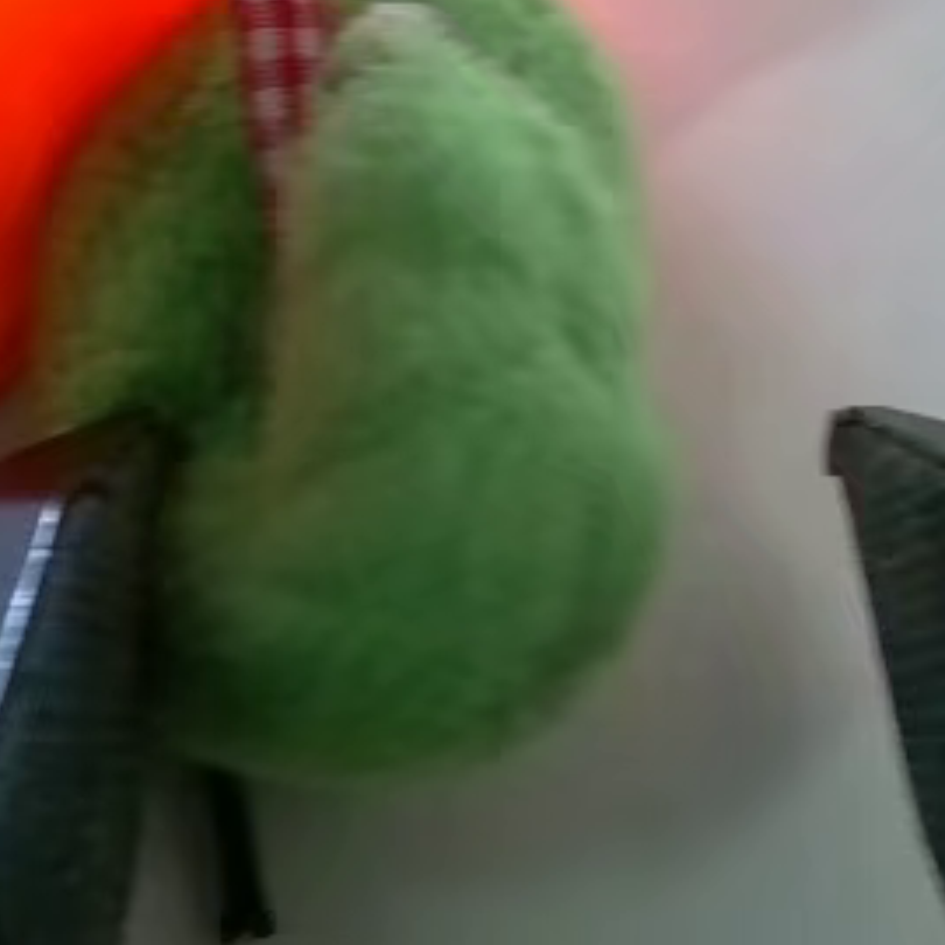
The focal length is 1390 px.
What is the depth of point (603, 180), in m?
0.093
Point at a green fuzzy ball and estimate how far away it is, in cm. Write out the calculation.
Pixel: (425, 477)
Opposite edges: (318, 107), (388, 776)
Size in the image = sqrt((388 - 318)^2 + (776 - 107)^2) = 673 px
Physical size: about 4.1 cm
Distance from the camera = focal length * physical size / size in the image = 1390 * 4.1 / 673 = 8.5 cm
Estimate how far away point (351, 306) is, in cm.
8.1
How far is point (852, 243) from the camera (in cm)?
12.9
